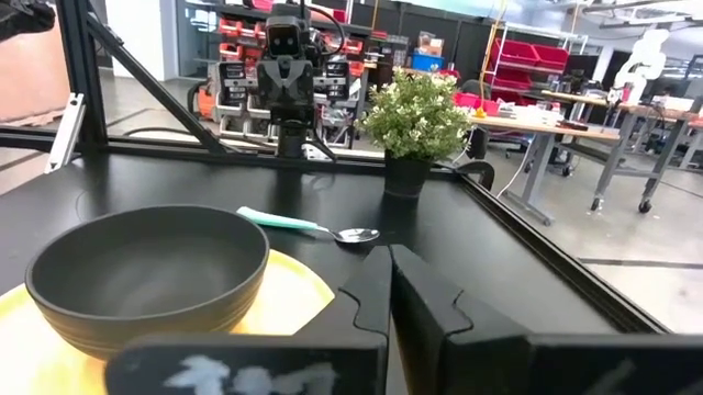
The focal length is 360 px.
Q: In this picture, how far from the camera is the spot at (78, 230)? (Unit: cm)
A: Looks like 26.9 cm.
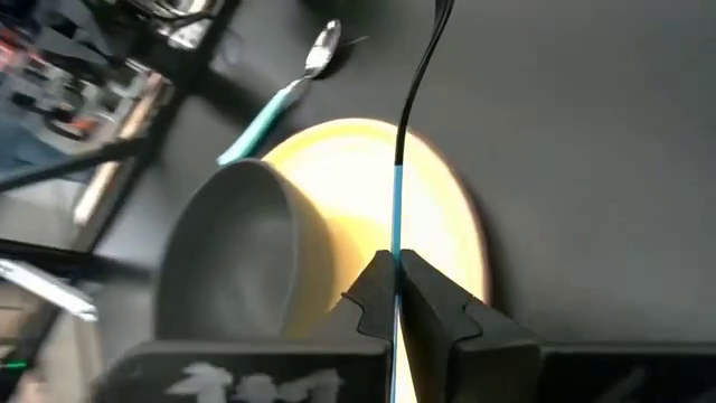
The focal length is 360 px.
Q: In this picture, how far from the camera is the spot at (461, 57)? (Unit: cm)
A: Looks like 26.5 cm.
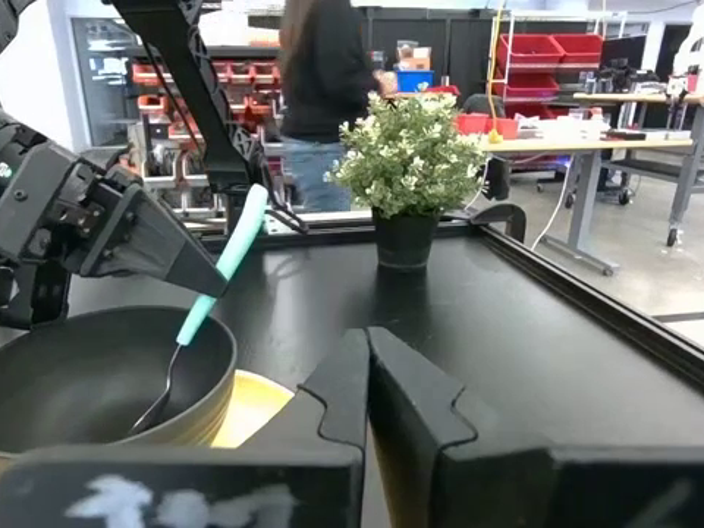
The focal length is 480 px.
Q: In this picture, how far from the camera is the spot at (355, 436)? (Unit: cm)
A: Looks like 6.0 cm.
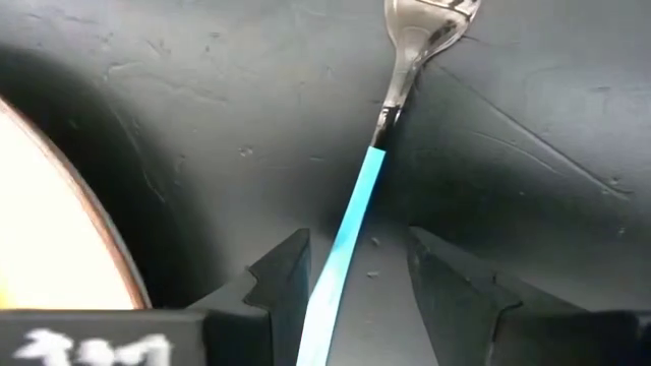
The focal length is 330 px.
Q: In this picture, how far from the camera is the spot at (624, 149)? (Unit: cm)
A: Looks like 9.3 cm.
